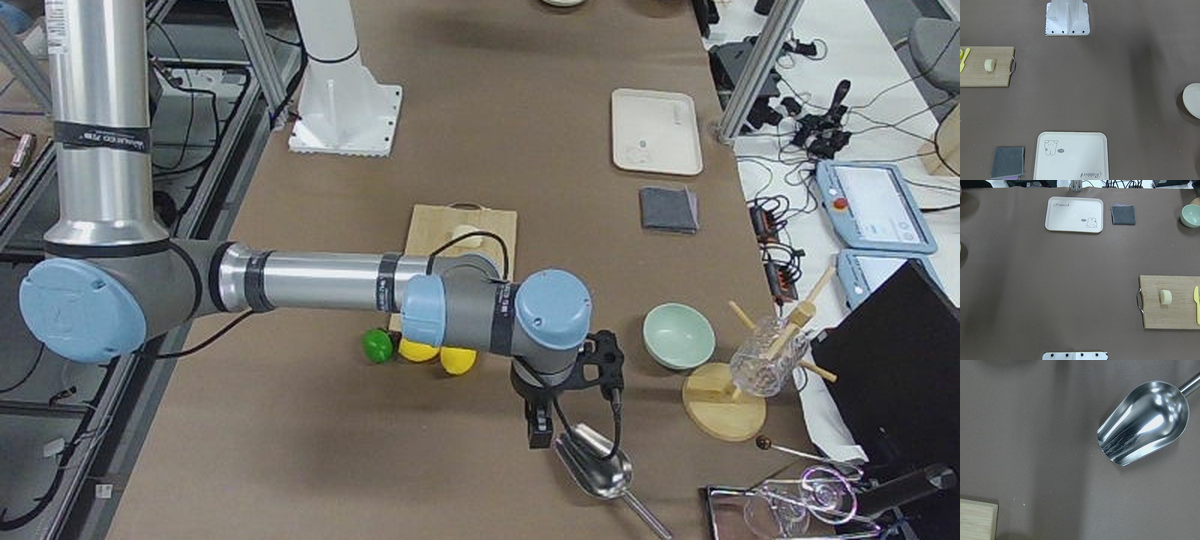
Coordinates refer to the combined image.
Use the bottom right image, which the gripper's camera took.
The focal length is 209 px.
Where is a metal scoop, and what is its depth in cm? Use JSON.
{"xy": [1143, 431], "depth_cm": 32.6}
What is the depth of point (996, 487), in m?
0.362
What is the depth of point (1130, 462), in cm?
33.1
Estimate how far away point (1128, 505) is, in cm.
35.2
